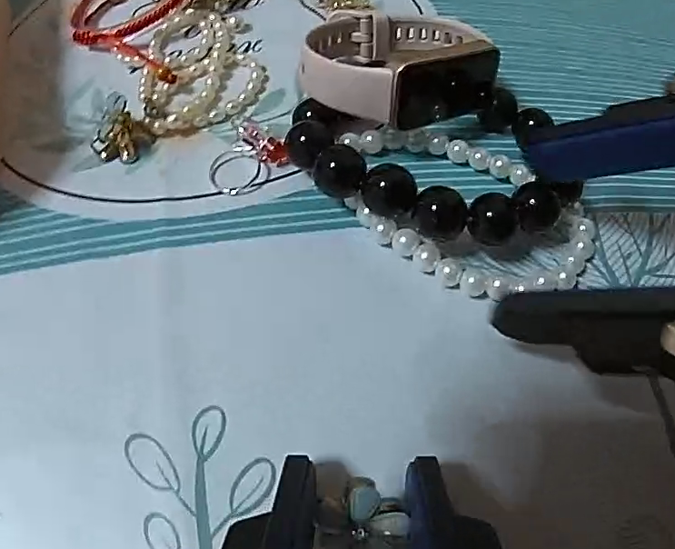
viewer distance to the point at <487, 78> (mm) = 172
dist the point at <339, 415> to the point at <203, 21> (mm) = 171
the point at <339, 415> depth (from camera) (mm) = 135
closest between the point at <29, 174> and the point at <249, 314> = point at <249, 314>
